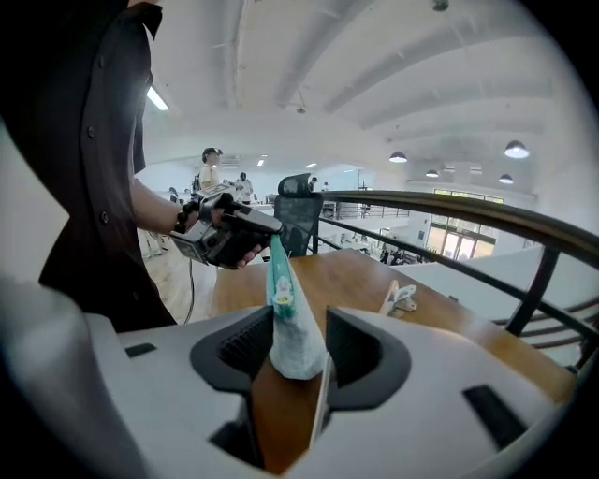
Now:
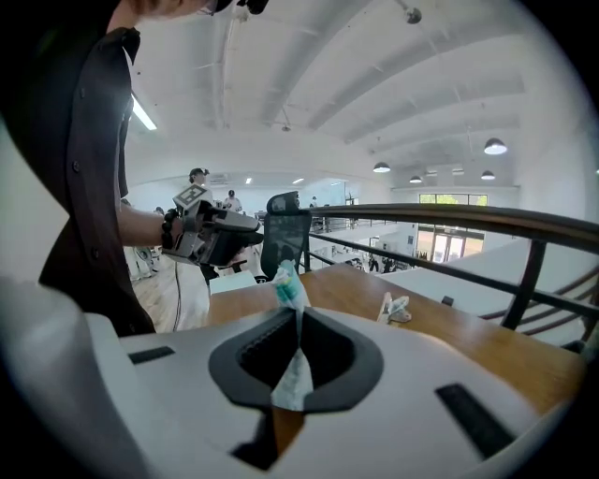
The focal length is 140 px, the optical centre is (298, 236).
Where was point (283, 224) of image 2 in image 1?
[293, 208]
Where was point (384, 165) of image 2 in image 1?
[400, 155]
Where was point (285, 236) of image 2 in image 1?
[295, 220]
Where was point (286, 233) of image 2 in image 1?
[296, 217]
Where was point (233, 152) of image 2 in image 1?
[246, 134]
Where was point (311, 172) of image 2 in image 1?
[324, 157]
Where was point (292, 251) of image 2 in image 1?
[301, 234]
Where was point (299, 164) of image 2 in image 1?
[313, 148]
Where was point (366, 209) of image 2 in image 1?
[379, 195]
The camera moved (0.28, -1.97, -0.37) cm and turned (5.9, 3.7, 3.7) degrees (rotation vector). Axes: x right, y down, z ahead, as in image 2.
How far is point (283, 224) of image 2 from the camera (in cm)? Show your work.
Same point in image 1: (293, 208)
Lens distortion: small
Corrected for the turn = (293, 208) rotated by (-5.9, -3.7, -3.7) degrees = (283, 223)
Shift in y = 223 - 224 = -1 px, too small to triangulate
Depth ≈ 111.0 cm
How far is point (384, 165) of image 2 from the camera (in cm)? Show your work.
Same point in image 1: (400, 155)
Lens distortion: too large to triangulate
Depth ≈ 358.4 cm
